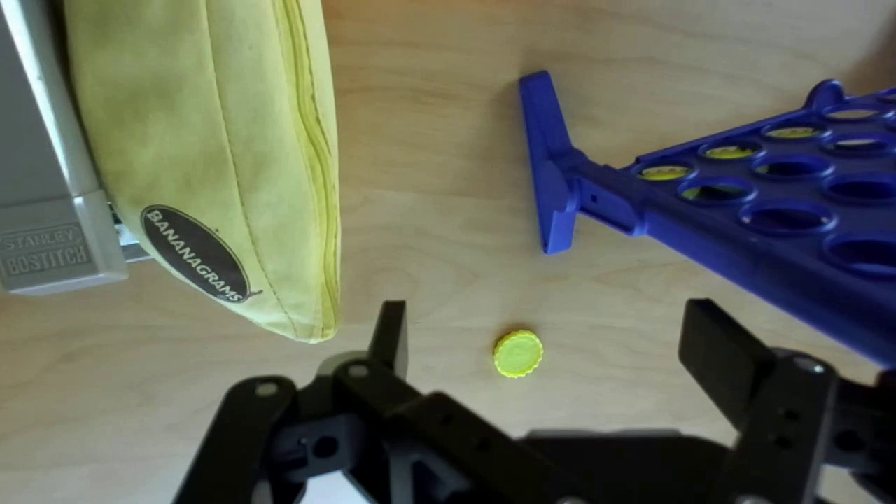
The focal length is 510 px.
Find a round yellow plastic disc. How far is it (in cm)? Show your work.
Pixel: (518, 353)
Edges: (495, 365), (540, 342)
Size in the image = sqrt((540 - 495)^2 + (365 - 342)^2) = 51 px
Actual size ≈ 3.2 cm
Distance = focal length * actual size / size in the image = 510 * 3.2 / 51 = 32.0 cm
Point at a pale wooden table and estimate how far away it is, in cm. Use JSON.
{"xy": [434, 176], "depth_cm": 26.4}
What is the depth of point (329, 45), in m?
0.229
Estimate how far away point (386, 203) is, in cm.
26.2
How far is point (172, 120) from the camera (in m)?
0.182
